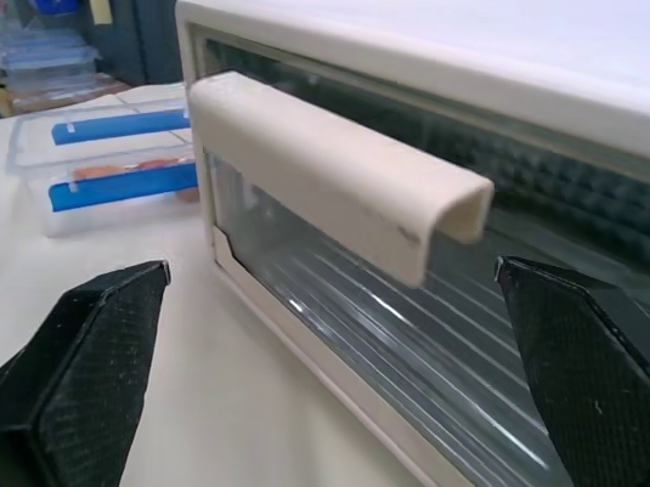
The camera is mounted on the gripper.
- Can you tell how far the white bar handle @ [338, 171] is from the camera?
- ~13.1 centimeters.
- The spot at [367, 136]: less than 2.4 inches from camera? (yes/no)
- No.
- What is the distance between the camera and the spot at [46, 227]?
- ~41.0 centimeters.
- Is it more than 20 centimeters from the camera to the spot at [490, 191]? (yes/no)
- No.
